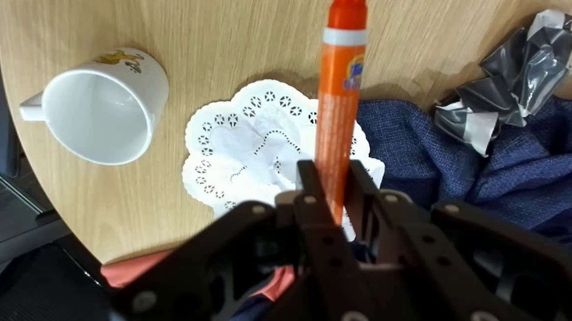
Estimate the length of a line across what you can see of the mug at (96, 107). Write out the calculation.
Physical span ≈ 11.6 cm
Edges: (67, 149), (138, 49)
Span in pixels = √((138 - 67)² + (149 - 49)²) = 123 px
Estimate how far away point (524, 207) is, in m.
0.37
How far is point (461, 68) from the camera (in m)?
0.35
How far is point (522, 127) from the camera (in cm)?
35.6
